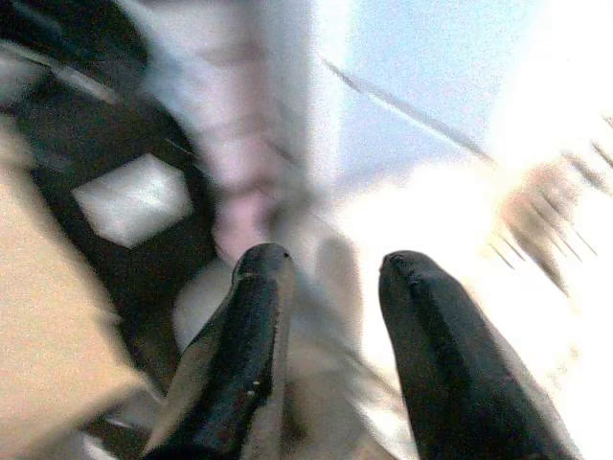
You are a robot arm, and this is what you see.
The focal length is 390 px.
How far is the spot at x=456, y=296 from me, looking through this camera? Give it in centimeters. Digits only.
7.2

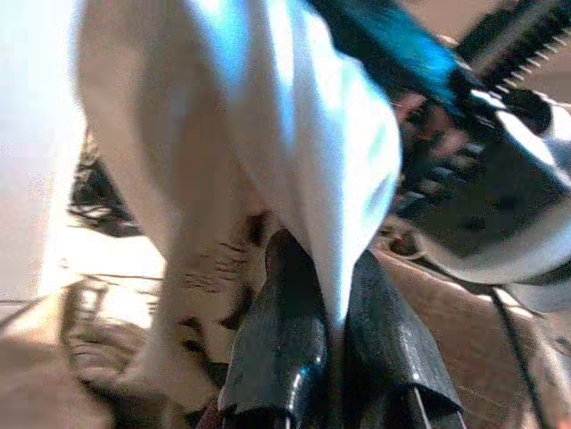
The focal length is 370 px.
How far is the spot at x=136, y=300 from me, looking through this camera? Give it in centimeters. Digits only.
36.1

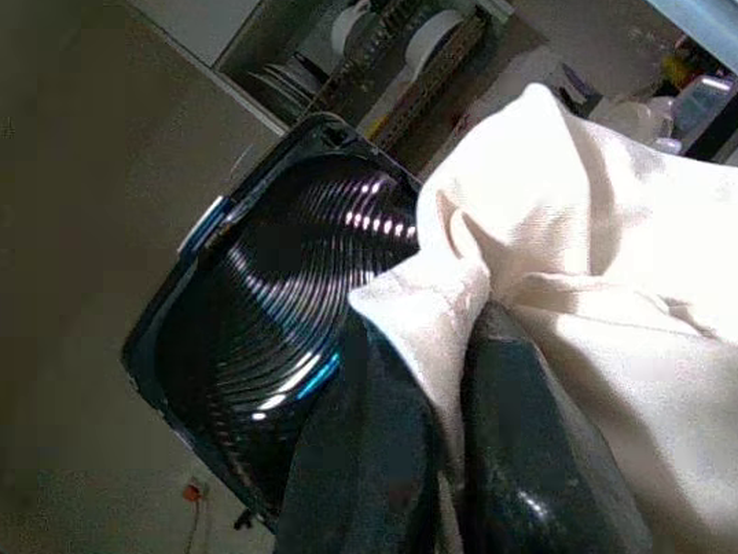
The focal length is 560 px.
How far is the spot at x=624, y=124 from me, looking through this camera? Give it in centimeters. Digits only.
111.4

